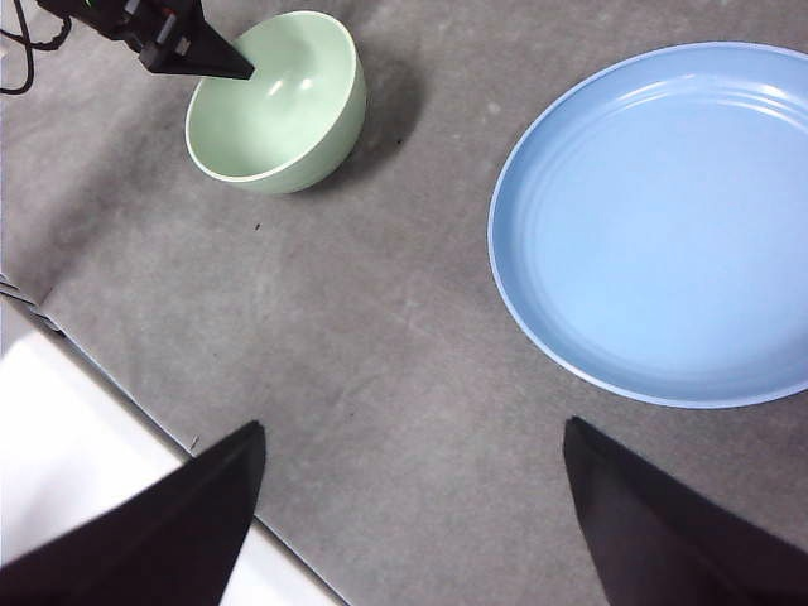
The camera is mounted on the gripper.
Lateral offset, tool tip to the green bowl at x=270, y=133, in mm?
left 110 millimetres
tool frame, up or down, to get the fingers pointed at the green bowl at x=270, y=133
up
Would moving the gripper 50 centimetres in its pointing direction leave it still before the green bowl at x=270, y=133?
no
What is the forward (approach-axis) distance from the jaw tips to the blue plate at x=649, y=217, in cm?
approx. 20.6 centimetres
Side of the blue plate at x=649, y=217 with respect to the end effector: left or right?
right
